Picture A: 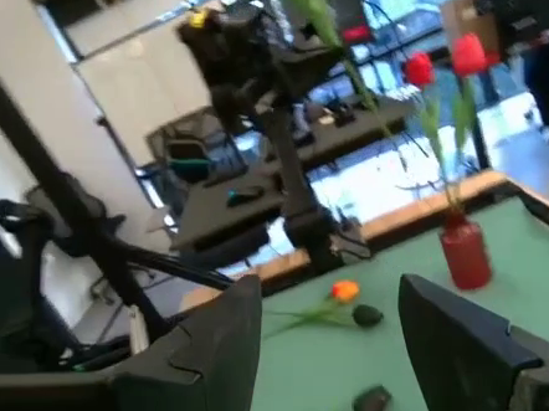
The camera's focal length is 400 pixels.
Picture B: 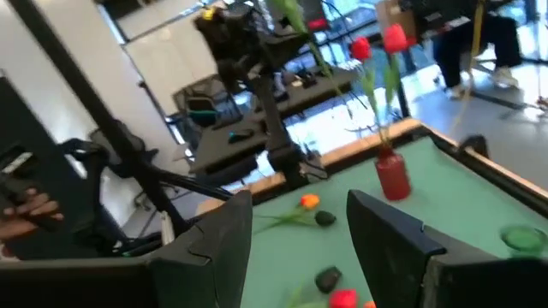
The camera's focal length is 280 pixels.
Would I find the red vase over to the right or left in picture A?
right
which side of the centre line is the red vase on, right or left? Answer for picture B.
right
